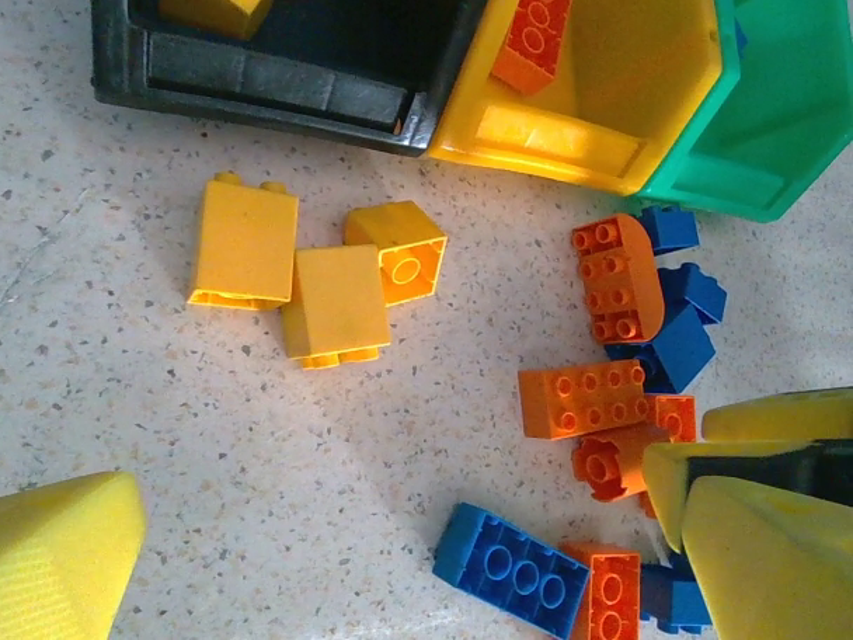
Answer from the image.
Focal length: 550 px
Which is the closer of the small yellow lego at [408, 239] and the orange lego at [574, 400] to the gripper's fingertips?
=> the small yellow lego
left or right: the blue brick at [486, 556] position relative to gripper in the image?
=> right
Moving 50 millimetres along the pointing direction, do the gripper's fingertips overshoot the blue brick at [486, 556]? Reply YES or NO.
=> NO
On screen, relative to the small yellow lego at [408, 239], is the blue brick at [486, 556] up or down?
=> down
